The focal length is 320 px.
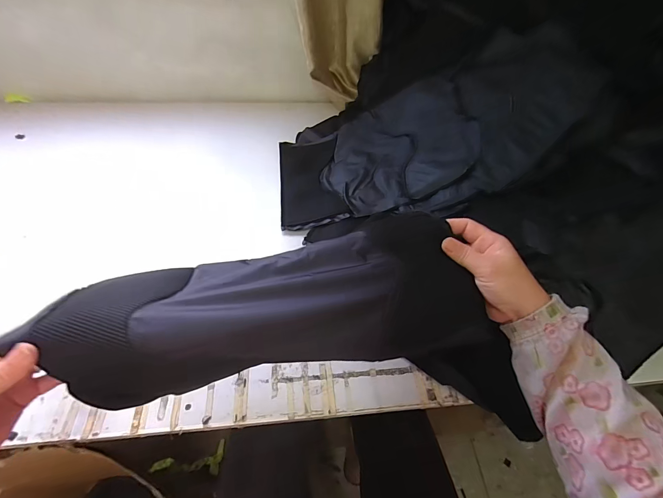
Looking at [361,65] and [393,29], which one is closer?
[393,29]

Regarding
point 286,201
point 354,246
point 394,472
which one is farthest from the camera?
point 286,201

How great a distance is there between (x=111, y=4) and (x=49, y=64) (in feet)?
0.830

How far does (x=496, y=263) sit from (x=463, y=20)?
0.594 metres

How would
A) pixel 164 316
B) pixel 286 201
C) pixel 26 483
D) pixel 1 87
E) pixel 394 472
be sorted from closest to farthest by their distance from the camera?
pixel 164 316
pixel 394 472
pixel 286 201
pixel 26 483
pixel 1 87

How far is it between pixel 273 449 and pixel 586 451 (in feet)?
1.398

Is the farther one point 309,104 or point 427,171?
point 309,104

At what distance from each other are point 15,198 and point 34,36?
17.89 inches

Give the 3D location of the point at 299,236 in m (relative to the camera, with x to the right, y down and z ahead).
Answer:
(-0.064, -0.025, 0.649)

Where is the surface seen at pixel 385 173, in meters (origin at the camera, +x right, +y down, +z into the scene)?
(0.118, -0.164, 0.692)

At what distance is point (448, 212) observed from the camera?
0.609 meters

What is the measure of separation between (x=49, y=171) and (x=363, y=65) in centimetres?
82.0

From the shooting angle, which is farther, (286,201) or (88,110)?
(88,110)

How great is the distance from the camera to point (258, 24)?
2.634ft

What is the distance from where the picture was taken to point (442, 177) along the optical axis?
0.612 metres

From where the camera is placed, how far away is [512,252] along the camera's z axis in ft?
1.119

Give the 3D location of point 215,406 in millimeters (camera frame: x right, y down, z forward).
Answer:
(-170, 232, 468)

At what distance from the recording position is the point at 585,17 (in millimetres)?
564

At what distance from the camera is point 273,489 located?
0.495m

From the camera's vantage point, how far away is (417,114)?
698mm

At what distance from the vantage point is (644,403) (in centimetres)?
28.6

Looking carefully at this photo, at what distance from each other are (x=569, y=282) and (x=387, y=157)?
417mm

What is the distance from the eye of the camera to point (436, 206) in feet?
2.014
